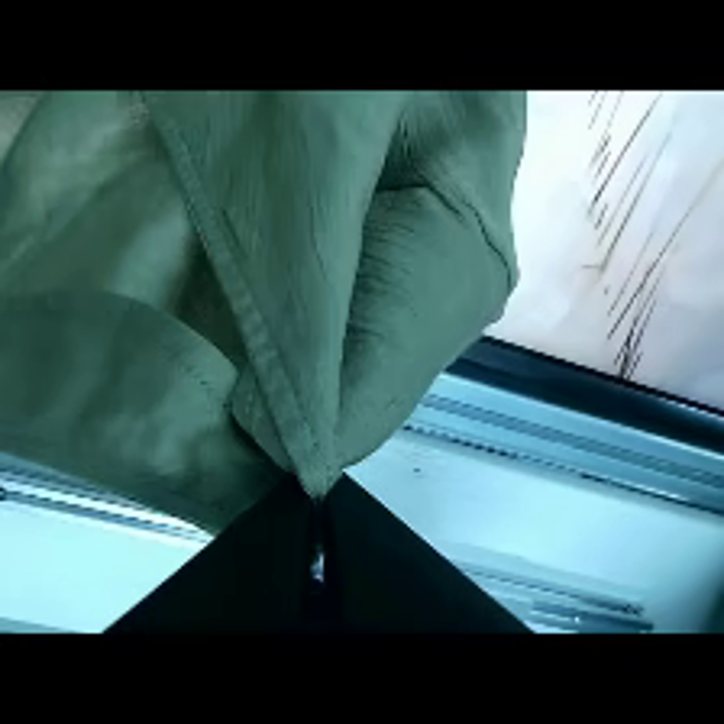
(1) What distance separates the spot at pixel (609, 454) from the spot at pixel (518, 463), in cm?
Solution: 5.3 centimeters.
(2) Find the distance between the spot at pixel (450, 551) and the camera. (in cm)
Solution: 46.2 centimeters.
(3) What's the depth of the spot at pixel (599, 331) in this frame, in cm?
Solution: 39.9 centimeters.
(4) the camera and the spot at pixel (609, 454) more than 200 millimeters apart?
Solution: Yes.
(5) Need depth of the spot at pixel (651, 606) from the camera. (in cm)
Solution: 49.1 centimeters.
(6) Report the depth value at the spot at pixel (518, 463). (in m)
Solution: 0.434 meters.
